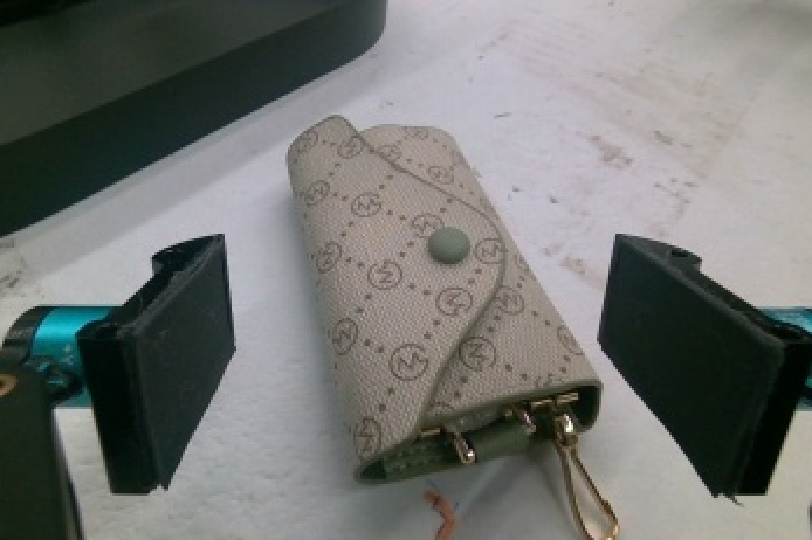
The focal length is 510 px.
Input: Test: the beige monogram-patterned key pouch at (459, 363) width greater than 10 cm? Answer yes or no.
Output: No.
